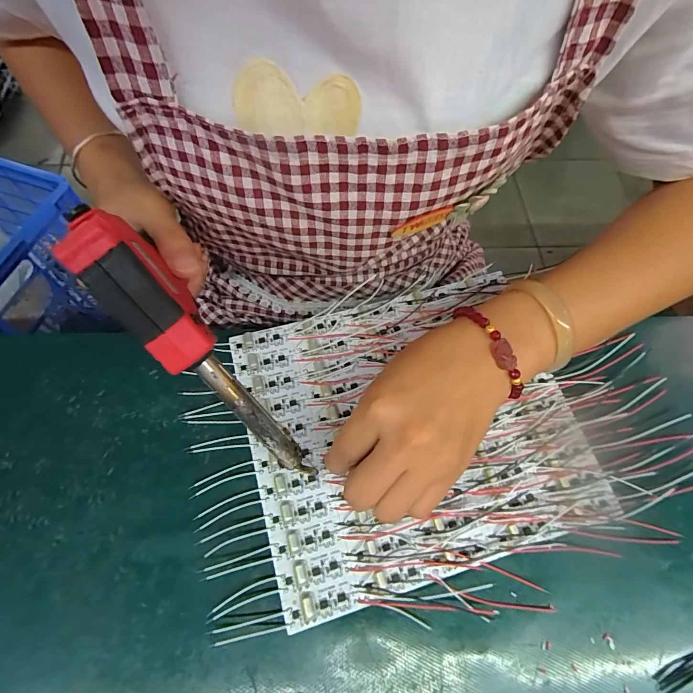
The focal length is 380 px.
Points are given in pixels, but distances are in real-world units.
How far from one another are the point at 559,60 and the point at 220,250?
0.794ft

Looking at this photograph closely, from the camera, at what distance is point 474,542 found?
0.251m

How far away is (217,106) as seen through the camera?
197mm

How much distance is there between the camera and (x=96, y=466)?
0.258m

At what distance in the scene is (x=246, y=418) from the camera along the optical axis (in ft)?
0.716

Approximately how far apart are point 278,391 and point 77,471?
142 millimetres

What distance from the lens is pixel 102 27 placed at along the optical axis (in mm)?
165

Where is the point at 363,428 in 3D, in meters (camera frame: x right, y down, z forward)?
(0.009, 0.044, 0.204)

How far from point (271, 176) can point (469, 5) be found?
0.381 ft

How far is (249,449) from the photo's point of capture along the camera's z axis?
266mm

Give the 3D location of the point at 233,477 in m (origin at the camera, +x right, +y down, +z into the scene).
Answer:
(-0.076, 0.088, 0.257)

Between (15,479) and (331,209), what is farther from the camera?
(15,479)

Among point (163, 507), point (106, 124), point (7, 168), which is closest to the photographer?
point (163, 507)

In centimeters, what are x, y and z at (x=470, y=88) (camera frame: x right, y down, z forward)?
(6.0, -12.6, 18.7)

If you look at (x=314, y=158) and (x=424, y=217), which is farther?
(x=424, y=217)

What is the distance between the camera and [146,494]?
0.252m

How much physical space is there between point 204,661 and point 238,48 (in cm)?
32.7

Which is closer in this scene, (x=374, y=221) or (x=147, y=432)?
(x=374, y=221)

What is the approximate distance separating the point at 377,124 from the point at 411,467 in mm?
180

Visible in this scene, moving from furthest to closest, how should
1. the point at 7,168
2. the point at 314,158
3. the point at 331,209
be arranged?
the point at 7,168, the point at 331,209, the point at 314,158

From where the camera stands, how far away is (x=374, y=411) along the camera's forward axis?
0.644 ft

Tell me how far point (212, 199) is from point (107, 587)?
0.799ft

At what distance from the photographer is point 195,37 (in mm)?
181
